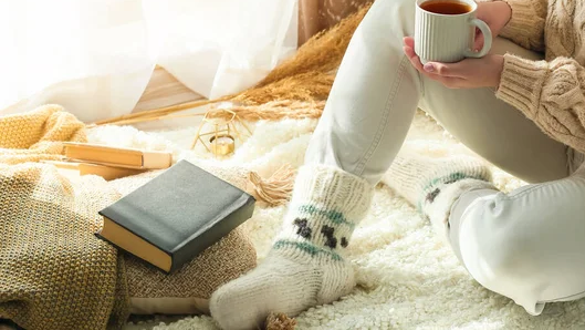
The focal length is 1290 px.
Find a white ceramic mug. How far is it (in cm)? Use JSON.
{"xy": [448, 31], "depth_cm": 187.5}
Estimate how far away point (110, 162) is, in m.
2.42
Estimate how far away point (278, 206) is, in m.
2.45
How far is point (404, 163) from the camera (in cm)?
244.0
